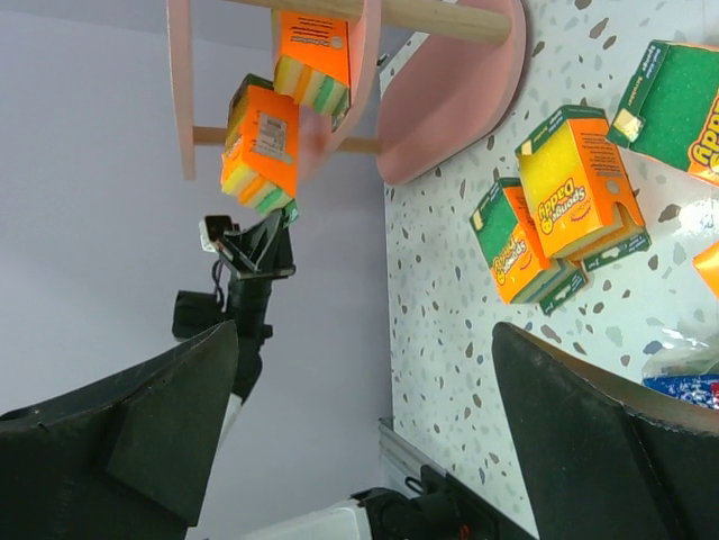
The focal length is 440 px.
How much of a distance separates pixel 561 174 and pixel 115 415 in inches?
15.13

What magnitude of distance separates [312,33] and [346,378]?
2.082ft

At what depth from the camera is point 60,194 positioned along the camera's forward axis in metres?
0.719

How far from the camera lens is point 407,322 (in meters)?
0.785

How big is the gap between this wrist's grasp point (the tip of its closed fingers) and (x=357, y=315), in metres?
0.743

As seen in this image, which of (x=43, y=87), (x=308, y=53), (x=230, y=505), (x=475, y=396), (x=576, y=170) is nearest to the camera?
(x=576, y=170)

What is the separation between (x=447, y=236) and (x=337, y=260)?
288 millimetres

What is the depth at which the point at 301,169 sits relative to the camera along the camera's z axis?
0.662 meters

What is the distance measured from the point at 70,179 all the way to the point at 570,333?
78.2 centimetres

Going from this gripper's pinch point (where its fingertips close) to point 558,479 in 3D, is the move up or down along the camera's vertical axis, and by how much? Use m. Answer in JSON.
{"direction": "down", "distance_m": 0.027}

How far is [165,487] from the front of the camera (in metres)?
0.096

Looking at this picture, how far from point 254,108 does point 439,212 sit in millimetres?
313

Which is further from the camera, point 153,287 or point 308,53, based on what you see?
point 153,287

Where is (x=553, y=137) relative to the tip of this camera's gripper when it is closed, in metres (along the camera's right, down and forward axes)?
(0.164, -0.140, 0.236)

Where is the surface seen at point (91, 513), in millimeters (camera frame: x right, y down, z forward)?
(-45, 39, 71)

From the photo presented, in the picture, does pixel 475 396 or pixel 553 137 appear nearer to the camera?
pixel 553 137

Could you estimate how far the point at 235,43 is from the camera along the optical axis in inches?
31.51

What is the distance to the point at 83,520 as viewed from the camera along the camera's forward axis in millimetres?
70

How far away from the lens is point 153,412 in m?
0.090

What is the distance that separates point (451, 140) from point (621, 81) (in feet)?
0.769

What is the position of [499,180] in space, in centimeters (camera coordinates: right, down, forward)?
(13.6, -10.0, 45.7)

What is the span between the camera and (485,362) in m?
0.570

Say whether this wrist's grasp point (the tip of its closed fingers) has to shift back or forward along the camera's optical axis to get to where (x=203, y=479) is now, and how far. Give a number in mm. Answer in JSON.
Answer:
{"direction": "back", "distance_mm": 32}

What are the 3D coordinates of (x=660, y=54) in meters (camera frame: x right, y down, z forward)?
(0.195, -0.149, 0.292)

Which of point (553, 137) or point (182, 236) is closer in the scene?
point (553, 137)

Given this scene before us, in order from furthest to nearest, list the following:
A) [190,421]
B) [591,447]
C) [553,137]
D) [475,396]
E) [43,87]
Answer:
[43,87] > [475,396] > [553,137] > [190,421] > [591,447]

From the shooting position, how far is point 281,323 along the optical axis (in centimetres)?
83.8
